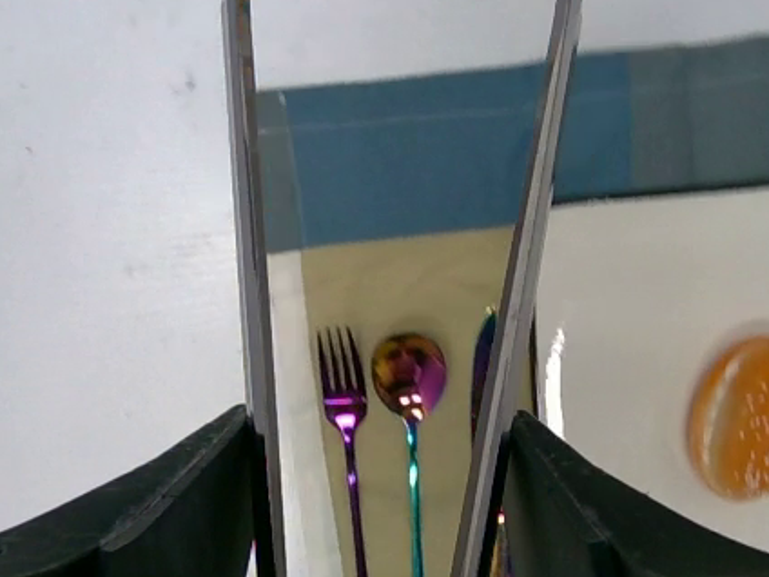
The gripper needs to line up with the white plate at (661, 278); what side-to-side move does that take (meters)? right 0.133
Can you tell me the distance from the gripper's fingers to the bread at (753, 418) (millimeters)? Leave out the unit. 258
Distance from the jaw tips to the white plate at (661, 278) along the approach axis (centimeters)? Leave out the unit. 17.4
